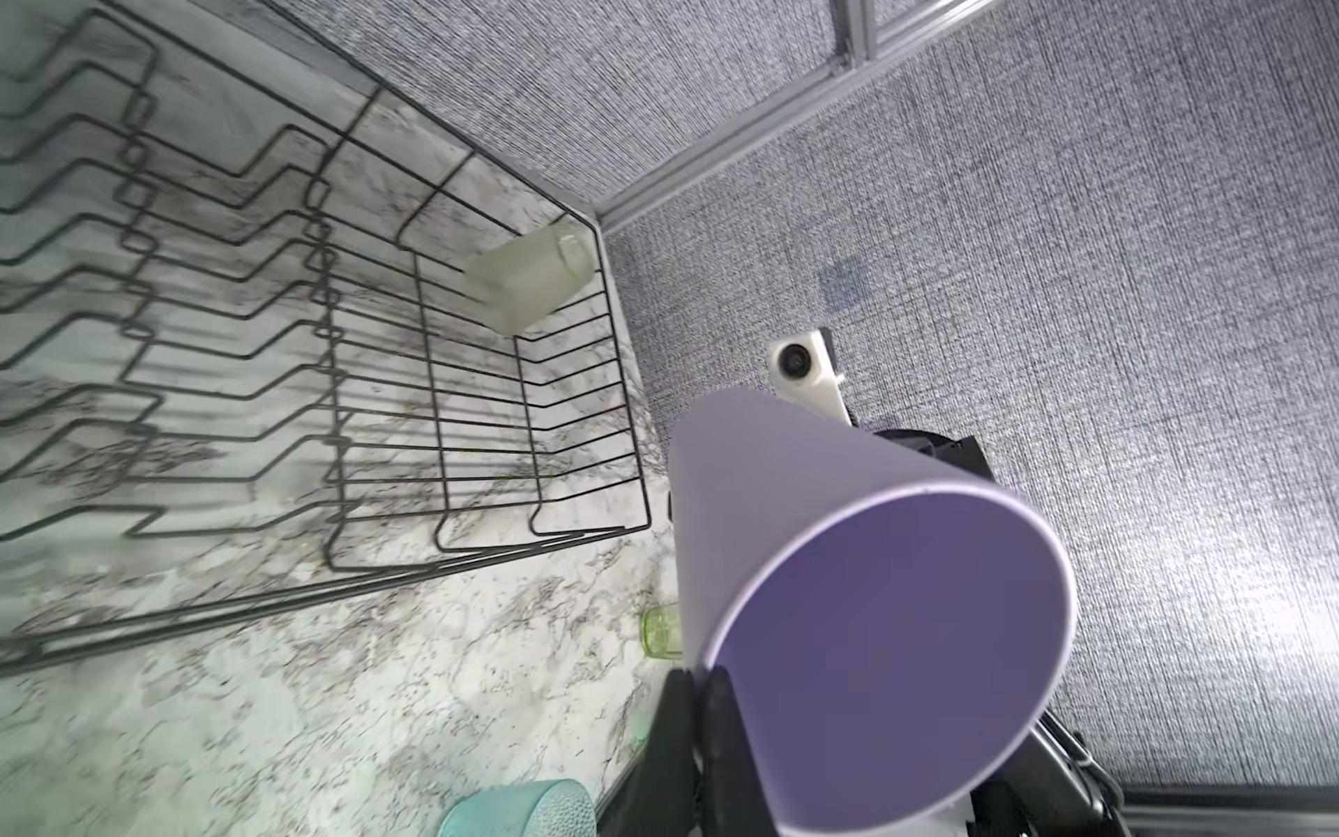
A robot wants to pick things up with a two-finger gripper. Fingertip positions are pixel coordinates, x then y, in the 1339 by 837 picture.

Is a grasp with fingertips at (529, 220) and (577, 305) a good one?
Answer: Yes

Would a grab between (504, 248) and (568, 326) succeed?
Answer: No

